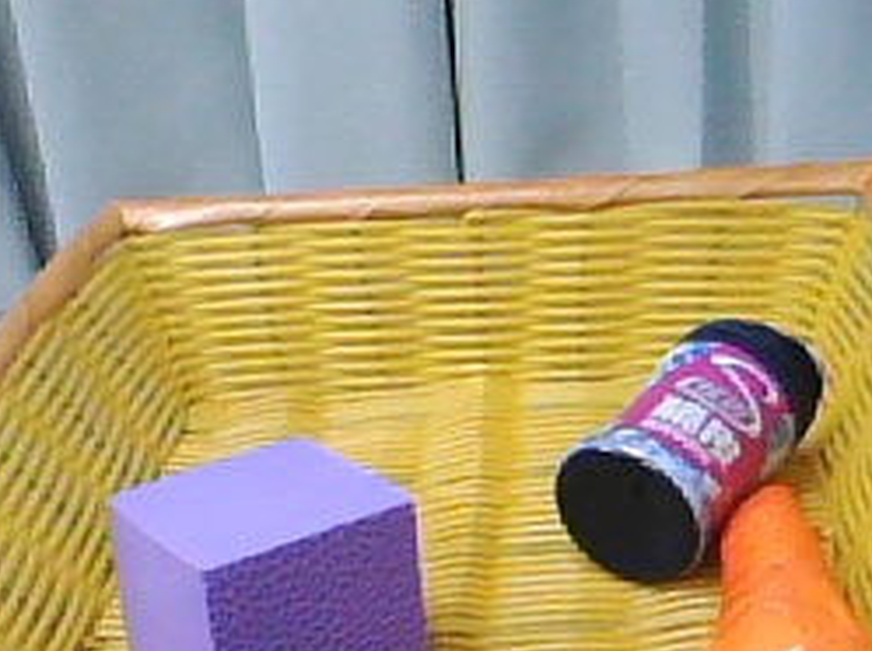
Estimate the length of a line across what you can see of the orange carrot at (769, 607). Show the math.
True size ~ 3.1 cm
Endpoints: (723, 607), (849, 607)
Size in the image = 849 - 723 = 126 px
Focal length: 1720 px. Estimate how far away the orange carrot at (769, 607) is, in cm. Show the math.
Distance = focal length * true size / size in the image = 1720 * 3.1 / 126 = 42.3 cm
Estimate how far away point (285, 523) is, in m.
0.421
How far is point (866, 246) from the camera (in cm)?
55.0
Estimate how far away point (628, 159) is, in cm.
73.2
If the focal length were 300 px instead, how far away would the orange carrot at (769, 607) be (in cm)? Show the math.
Distance = focal length * true size / size in the image = 300 * 3.1 / 126 = 7.4 cm
